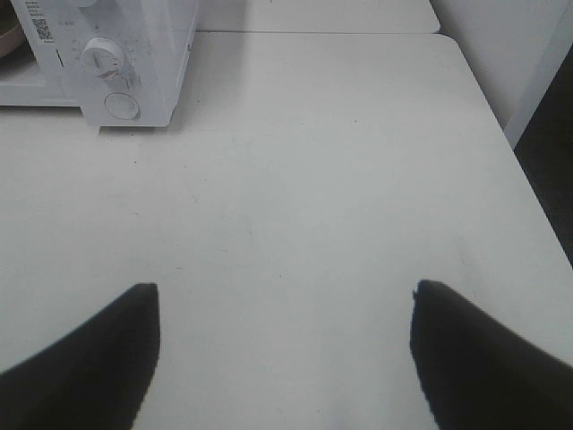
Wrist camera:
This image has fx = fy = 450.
Sweeping right in the camera image, does the gripper travel toward or away from the round white knob seen at (102,58)? -> away from
Which side of the round button seen at (122,107) do I nudge, right or left, so it ends up farther from the middle of the image? -> right
